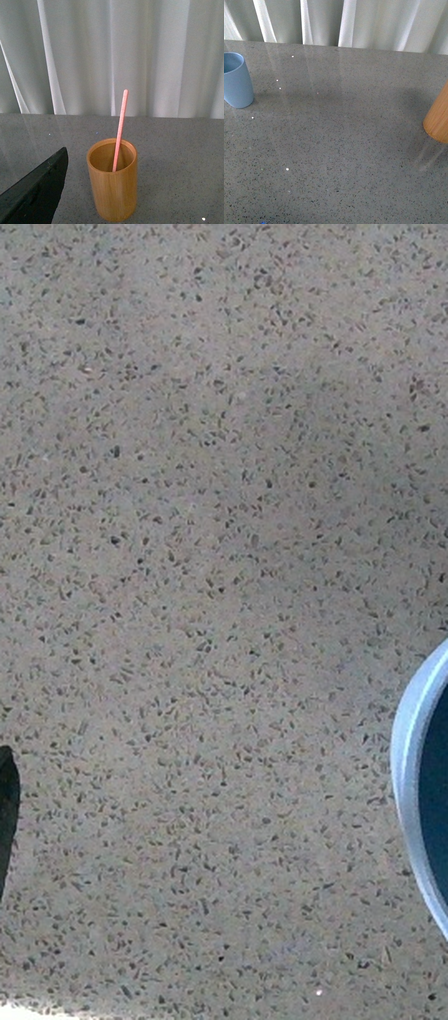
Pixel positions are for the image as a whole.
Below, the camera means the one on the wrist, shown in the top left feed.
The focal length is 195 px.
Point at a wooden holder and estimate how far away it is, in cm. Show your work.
Position in the image: (112, 195)
Edge pixels: (90, 179), (136, 179)
Apparent span = 136 − 90 = 46 px
Real span ≈ 7.6 cm
Depth = focal length × real span ÷ apparent span = 195 × 7.6 ÷ 46 = 32.2 cm
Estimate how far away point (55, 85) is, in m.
0.610
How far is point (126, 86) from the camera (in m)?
0.610
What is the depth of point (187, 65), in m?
0.557
